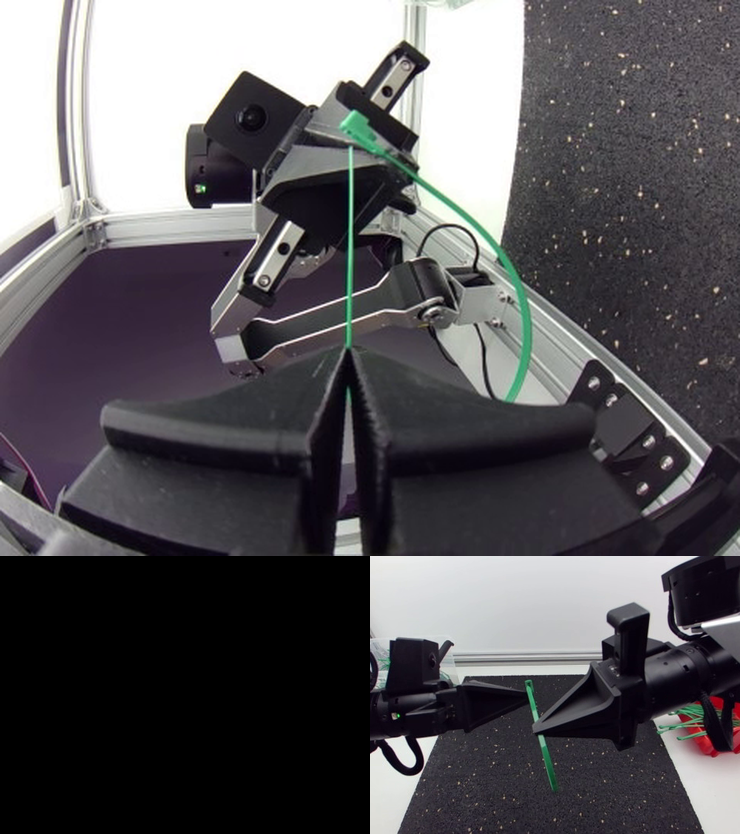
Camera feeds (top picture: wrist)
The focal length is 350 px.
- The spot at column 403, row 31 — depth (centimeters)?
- approx. 63.2 centimeters
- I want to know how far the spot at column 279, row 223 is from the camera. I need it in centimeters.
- approx. 17.8 centimeters
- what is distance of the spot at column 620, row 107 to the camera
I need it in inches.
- approx. 9.7 inches
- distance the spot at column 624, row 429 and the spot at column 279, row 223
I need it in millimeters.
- approx. 311 millimeters
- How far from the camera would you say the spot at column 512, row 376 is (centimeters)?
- approx. 47.9 centimeters
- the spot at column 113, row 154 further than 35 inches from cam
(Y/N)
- N
